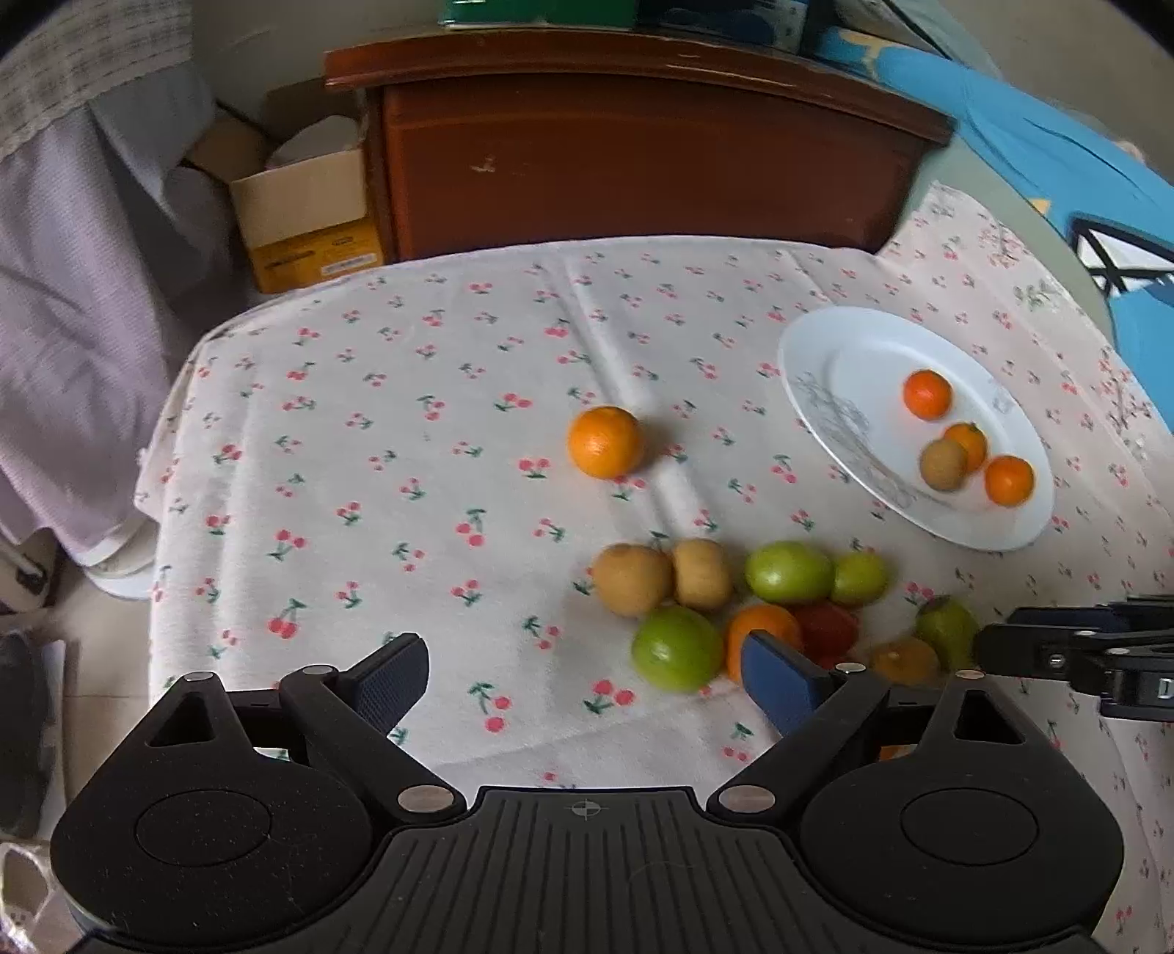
the orange at pixel x=605, y=445 physical width (cm) = 3.2
farther from camera (the green lime at pixel x=679, y=650 vs the cloth at pixel x=356, y=468) = cloth
